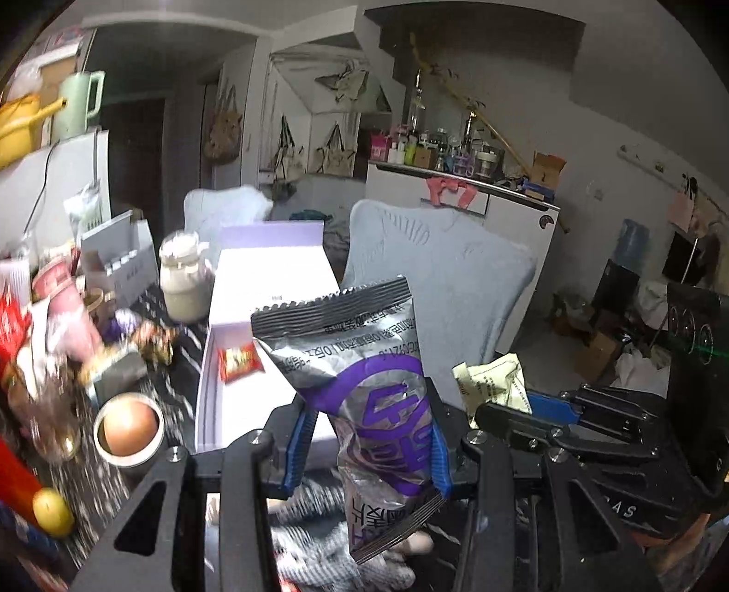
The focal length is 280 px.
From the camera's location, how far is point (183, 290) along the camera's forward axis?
423 millimetres

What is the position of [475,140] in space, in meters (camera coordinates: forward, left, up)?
(1.549, -0.718, 1.022)

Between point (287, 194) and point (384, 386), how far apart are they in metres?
2.291

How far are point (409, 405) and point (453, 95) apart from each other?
2124 mm

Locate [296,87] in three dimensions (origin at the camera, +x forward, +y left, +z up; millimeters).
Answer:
(1727, 524, 1641)

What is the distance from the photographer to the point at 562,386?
4.629 feet

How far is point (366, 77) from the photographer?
214.5 cm

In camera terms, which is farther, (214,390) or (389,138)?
(389,138)

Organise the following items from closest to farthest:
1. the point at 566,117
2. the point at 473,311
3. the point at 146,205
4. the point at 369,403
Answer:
the point at 369,403 < the point at 473,311 < the point at 566,117 < the point at 146,205

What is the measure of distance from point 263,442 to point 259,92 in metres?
2.177

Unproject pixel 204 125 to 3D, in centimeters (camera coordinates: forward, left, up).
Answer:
(221.4, 166.0, 181.3)

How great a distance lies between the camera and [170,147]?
8.338ft

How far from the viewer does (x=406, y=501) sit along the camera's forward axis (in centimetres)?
8.3

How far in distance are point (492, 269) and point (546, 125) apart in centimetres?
166.6

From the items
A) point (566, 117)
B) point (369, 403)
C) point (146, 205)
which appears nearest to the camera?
point (369, 403)

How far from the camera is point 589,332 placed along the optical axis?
5.974ft

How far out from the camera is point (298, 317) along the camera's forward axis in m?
0.086

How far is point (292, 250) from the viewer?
1.905 feet

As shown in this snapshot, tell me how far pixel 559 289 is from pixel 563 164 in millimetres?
1312

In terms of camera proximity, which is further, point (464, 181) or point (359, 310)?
point (464, 181)

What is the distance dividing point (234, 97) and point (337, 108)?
93.3cm

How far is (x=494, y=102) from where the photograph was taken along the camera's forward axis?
56.74 inches

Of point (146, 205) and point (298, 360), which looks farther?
point (146, 205)
